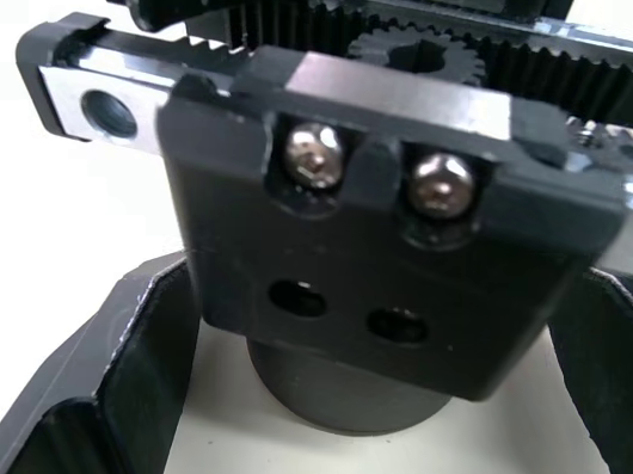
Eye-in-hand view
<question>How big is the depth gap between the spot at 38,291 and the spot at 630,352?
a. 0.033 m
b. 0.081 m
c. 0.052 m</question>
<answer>a. 0.033 m</answer>
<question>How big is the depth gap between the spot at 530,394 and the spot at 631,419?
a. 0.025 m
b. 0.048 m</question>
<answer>a. 0.025 m</answer>
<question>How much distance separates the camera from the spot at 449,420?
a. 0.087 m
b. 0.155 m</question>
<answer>a. 0.087 m</answer>
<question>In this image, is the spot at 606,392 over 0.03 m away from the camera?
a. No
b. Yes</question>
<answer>b. Yes</answer>
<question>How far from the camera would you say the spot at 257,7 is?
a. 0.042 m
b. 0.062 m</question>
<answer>b. 0.062 m</answer>
